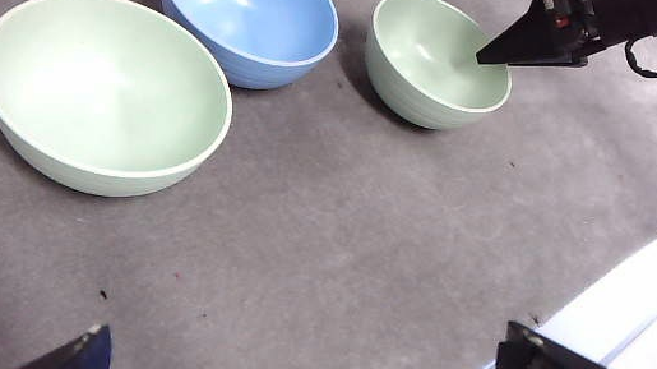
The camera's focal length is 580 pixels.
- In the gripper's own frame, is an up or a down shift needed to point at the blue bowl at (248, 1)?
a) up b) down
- a
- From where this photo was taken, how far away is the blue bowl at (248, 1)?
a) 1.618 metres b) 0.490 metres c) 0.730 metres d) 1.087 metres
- b
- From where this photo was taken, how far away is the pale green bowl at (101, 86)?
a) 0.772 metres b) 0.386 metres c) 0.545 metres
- b
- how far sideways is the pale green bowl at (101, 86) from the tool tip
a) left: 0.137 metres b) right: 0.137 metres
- a
